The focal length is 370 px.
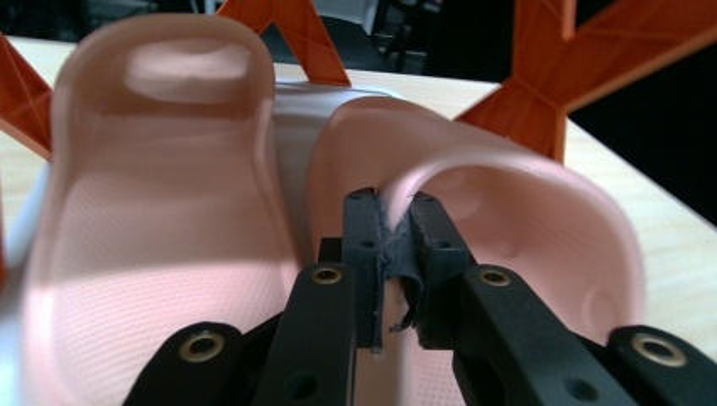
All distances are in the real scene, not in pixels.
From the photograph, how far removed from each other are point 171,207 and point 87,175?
38 millimetres

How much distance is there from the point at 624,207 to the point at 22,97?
0.393 meters

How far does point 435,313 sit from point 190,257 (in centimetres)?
8.4

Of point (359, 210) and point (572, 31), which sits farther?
point (572, 31)

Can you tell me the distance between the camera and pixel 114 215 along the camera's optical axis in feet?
0.427

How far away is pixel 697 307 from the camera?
0.227 meters

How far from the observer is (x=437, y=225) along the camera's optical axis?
0.089m

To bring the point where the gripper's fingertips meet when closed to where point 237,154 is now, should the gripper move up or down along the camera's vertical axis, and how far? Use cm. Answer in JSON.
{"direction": "up", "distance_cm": 3.1}

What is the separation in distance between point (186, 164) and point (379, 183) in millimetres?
93

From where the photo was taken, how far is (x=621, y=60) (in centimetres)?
15.3

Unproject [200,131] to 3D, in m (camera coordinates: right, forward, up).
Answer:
(-0.080, 0.185, 0.037)

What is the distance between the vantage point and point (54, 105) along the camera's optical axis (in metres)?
0.141

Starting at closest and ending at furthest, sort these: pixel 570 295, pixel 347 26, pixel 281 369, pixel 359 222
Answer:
pixel 281 369 < pixel 359 222 < pixel 570 295 < pixel 347 26

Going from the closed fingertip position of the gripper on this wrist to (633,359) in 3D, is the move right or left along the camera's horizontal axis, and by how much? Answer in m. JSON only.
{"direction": "right", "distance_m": 0.032}

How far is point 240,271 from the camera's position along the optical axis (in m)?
0.122

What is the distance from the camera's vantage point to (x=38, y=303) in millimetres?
105

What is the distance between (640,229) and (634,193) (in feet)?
0.194

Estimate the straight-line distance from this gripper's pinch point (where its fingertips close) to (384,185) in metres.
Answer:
0.013

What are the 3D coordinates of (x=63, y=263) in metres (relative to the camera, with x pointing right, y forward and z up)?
(-0.092, 0.113, -0.019)

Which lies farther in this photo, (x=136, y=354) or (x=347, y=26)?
(x=347, y=26)

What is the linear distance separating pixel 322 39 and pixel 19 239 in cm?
23.5

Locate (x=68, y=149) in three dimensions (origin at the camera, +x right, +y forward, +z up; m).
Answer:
(-0.114, 0.143, 0.021)

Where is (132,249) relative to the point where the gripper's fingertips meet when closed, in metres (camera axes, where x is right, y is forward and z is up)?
(-0.084, 0.007, -0.008)

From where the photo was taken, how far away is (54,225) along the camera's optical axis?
12.3 cm

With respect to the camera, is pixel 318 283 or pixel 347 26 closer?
pixel 318 283

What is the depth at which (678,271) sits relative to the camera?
0.251 meters

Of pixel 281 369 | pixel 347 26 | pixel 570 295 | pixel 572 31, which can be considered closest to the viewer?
pixel 281 369
